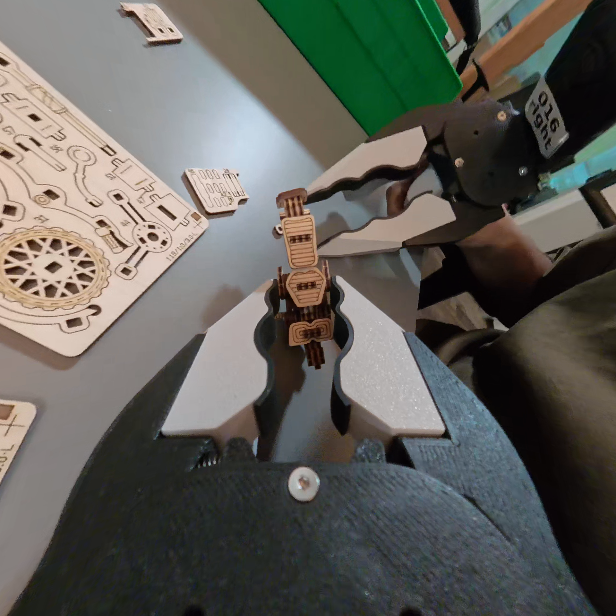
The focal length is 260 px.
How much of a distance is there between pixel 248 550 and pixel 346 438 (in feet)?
0.452

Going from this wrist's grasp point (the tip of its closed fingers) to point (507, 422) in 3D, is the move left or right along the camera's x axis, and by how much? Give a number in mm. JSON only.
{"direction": "right", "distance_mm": 146}

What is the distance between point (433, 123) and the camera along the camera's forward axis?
17.9 centimetres

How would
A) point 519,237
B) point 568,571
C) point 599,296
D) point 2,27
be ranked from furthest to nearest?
1. point 519,237
2. point 599,296
3. point 2,27
4. point 568,571

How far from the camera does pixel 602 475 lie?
0.128 m

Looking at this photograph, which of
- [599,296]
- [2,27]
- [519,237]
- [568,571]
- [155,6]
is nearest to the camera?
[568,571]

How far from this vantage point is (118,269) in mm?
112

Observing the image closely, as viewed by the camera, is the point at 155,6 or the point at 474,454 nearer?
the point at 474,454

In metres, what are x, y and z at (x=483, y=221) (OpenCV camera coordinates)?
(0.121, -0.059, 0.178)

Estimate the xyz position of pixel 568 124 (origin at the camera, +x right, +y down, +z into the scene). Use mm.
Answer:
(139, -98, 138)

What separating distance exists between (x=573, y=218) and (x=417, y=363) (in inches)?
124.56

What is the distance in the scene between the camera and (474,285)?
374mm

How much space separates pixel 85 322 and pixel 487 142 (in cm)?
24.8

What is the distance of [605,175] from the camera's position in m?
0.517

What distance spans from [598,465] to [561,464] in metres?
0.017

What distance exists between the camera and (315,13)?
25.2cm

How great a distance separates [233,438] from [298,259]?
85 millimetres

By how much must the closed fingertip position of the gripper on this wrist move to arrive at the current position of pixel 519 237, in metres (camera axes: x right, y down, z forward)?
(0.237, -0.065, 0.137)

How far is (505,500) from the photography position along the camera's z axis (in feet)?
0.169

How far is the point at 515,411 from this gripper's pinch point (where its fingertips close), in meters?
0.178

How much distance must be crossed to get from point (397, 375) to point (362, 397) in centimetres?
1.5

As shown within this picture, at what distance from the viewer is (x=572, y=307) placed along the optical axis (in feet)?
0.746

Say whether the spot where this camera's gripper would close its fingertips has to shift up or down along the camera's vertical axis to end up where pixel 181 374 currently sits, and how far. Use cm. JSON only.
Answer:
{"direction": "down", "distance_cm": 3.5}

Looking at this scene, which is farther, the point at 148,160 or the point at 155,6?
the point at 155,6

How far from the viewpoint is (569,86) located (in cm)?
12.8

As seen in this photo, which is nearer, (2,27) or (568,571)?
(568,571)

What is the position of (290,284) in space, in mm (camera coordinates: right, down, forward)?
(-9, -11, 125)
